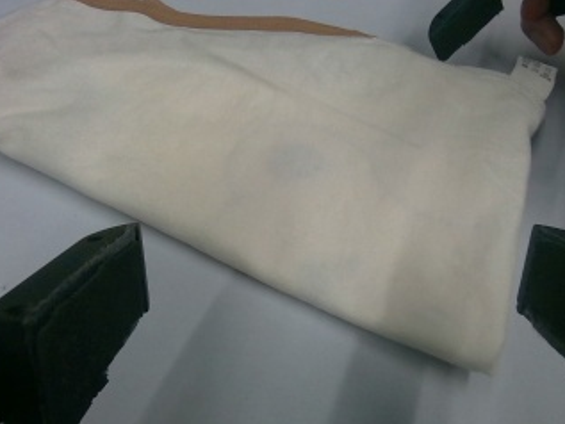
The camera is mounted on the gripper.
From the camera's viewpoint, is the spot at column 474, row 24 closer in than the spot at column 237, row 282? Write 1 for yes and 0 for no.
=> 0
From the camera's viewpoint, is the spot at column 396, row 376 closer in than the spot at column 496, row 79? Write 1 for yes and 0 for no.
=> 1
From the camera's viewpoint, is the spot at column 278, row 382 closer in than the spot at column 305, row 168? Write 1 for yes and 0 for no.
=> 1
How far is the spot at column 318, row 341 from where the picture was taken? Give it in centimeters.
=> 12.2 cm.
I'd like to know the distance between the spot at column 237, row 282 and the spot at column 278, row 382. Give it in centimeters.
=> 3.4 cm.
